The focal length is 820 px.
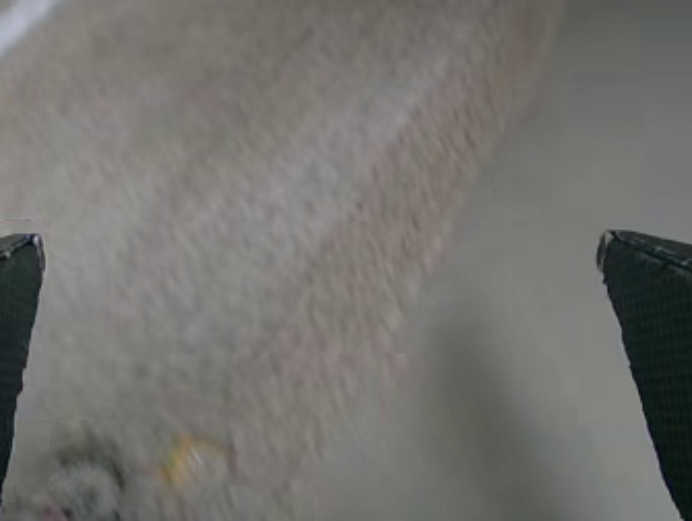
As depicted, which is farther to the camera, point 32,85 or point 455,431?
point 32,85

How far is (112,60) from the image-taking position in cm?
18.3

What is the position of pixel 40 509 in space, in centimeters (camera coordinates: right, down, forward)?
(-4.5, 3.7, 11.8)

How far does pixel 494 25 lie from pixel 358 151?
0.049 metres

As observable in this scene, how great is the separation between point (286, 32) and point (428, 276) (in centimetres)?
7.3

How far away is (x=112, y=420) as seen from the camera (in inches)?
4.98

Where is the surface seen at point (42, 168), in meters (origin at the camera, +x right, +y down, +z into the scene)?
(-0.063, -0.019, 0.162)

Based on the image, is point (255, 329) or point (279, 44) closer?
point (255, 329)

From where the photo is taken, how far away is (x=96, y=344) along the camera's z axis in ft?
0.441

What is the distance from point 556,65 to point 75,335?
0.373ft

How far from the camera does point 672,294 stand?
93 mm

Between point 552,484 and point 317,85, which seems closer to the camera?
point 552,484

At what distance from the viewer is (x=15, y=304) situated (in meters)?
0.094

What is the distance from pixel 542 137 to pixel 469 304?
4.3 centimetres

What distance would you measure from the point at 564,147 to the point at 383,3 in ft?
0.186

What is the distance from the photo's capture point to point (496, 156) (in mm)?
162

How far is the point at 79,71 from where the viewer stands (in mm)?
182

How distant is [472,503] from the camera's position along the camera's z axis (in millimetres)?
124

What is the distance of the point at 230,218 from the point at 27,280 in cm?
5.6

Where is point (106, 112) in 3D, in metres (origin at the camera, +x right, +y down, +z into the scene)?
(-0.052, -0.032, 0.172)

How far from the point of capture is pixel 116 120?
0.170m
